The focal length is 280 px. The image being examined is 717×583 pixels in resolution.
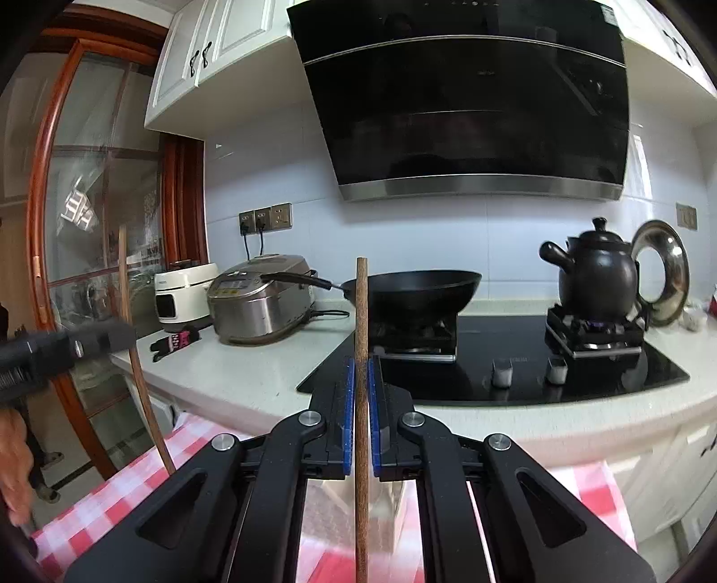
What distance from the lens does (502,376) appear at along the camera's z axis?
37.8cm

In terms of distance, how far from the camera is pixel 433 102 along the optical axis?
541 mm

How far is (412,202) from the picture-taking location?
82.7 cm

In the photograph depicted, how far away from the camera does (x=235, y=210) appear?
40.92 inches

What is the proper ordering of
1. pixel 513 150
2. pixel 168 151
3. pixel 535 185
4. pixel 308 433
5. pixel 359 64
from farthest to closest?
pixel 168 151 → pixel 535 185 → pixel 513 150 → pixel 359 64 → pixel 308 433

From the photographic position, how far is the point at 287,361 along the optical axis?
1.922 feet

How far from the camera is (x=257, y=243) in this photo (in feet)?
3.392

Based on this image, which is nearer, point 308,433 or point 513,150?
point 308,433

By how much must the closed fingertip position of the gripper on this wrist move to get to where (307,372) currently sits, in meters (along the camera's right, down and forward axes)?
(-0.107, 0.114, 0.402)

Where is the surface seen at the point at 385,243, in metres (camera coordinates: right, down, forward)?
(0.082, -0.172, 0.883)

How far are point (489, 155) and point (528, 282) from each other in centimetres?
41.4

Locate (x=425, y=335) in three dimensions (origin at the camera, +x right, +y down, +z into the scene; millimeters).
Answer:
(128, 76, 529)

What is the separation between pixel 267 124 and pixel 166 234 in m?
0.647

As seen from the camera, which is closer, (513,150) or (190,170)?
(513,150)

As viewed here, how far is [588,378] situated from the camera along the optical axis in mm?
348

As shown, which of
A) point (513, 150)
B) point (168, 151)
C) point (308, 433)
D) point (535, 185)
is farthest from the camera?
point (168, 151)

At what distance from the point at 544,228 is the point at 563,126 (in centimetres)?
34.0

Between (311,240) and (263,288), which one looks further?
(311,240)

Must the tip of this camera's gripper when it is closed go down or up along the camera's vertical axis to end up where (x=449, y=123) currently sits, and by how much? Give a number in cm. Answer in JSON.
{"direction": "up", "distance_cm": 46.9}

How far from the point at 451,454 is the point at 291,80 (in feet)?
3.312

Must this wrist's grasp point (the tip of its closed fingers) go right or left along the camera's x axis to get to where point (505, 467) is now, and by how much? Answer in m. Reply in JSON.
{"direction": "right", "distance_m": 0.038}

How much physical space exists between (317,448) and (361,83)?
29.46 inches

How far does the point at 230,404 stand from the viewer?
1.382ft

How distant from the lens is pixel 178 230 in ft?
3.456

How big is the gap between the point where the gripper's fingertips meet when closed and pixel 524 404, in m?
0.343

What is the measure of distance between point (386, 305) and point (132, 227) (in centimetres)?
110.6

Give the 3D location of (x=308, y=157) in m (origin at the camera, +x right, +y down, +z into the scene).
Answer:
(-0.188, -0.503, 0.896)
